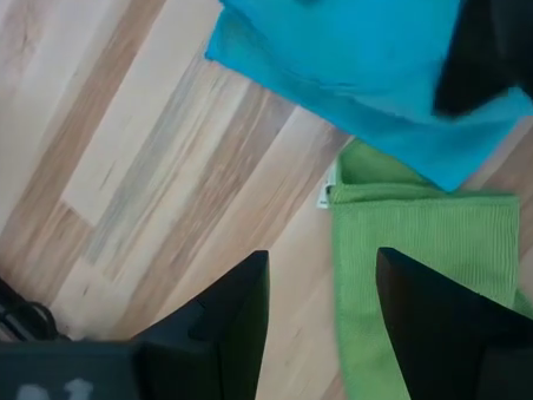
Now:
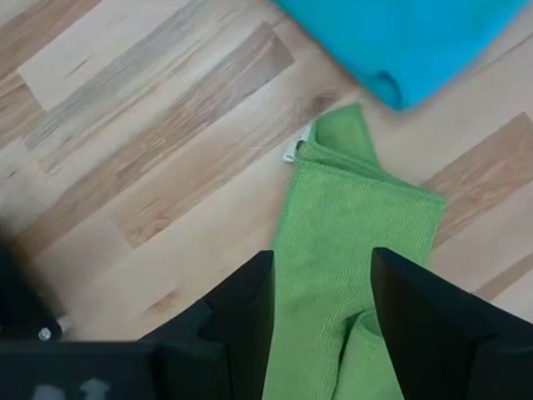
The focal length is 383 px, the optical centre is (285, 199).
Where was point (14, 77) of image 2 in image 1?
[60, 205]
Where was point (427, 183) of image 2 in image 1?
[489, 182]
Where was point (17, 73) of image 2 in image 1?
[61, 201]
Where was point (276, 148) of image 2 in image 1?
[309, 196]
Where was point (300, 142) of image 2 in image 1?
[328, 187]
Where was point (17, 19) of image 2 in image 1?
[47, 153]
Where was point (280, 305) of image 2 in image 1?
[363, 360]
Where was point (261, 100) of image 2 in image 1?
[278, 152]
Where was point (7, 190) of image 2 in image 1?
[86, 306]
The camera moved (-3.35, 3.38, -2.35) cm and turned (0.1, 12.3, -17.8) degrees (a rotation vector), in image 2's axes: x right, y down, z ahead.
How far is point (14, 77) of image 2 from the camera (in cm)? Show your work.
Same point in image 1: (60, 205)
Lens distortion: small
Corrected for the turn = (60, 205) rotated by (-0.1, -12.3, 17.8) degrees = (-56, 112)
Parallax in x = -56 - 14 = -70 px
Pixels from centre = -56 - 285 = -341 px
Depth = (focal length * move right - pixels from centre * move ahead) / parallax = (383 * (-3.35) - (-341) * (-2.35)) / (-70) = (-1283.05 - 801.35) / (-70) = -2084.4 / (-70) = 29.8 cm
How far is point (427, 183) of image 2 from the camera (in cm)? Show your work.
Same point in image 1: (489, 182)
Lens distortion: small
Corrected for the turn = (489, 182) rotated by (-0.1, -12.3, 17.8) degrees = (390, 230)
Parallax in y = 230 - 183 = 47 px
Pixels from centre = 230 - 199 = 31 px
Depth = (focal length * move down - pixels from centre * move ahead) / parallax = (383 * 3.38 - 31 * (-2.35)) / 47 = (1294.54 - (-72.85)) / 47 = 1367.39 / 47 = 29.1 cm
